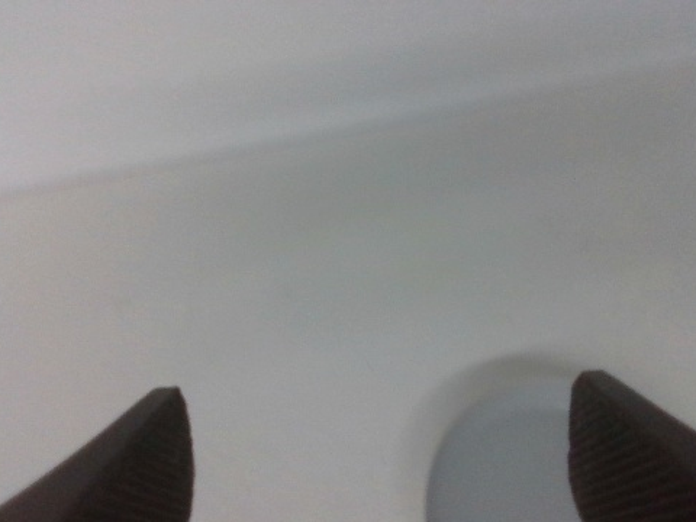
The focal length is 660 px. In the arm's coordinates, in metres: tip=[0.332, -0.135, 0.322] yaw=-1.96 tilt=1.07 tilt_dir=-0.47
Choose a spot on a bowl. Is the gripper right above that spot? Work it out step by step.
Bowl: pixel (512, 457)
Where the gripper would land: below the picture
Error right in the picture ≈ 0.131 m
Error up in the picture ≈ 0.124 m
Picture right, in the arm's axes = (cos(yaw), sin(yaw)) = (cos(-1.96), sin(-1.96)) = (-0.379, -0.925)
Picture up, in the arm's axes = (-sin(yaw), cos(yaw)) = (0.925, -0.379)
Move = error right × picture right + error up × picture up = 0.131 × (-0.379, -0.925) + 0.124 × (0.925, -0.379) = (0.065, -0.168) m
New position = tip + move = (0.332, -0.135) + (0.065, -0.168) = (0.397, -0.303) m
Length of the move = √(0.065² + (-0.168)²) = 0.180 m
Lined up (within 0.02 m)? 0.180 ≥ 0.02, so no
